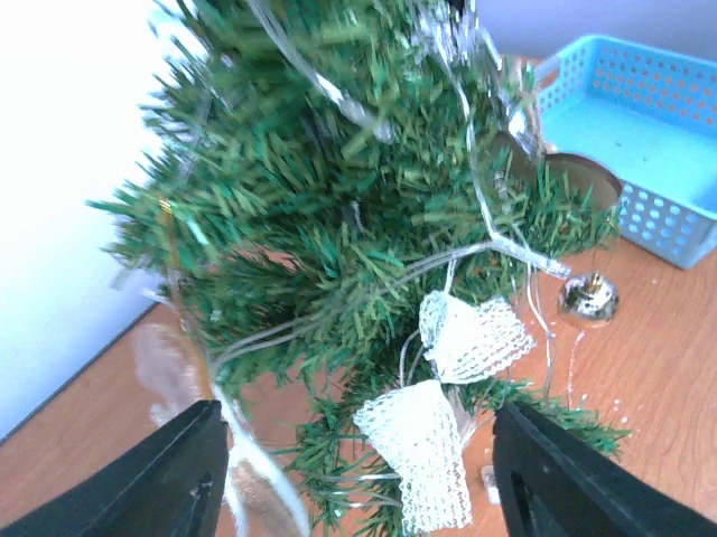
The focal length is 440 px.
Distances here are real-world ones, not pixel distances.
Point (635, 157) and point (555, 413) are 44.0 cm apart.
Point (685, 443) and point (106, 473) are 41.6 cm apart.
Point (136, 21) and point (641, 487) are 55.4 cm apart.
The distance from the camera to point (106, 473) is 6.2 cm.
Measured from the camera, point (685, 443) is 33.8 cm away.
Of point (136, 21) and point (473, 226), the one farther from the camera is point (136, 21).
